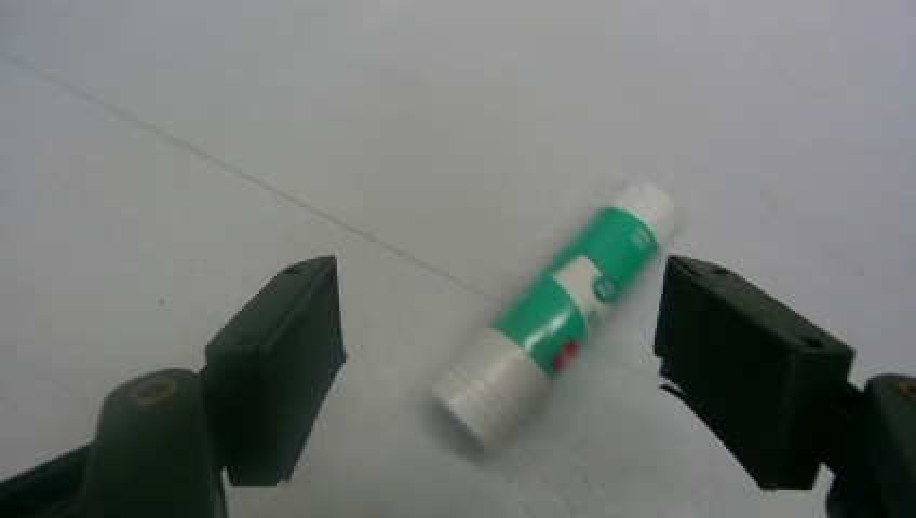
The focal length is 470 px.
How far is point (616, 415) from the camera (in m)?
0.148
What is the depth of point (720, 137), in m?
0.190
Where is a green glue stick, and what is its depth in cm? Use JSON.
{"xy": [491, 387], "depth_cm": 12.9}
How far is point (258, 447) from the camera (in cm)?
6.8
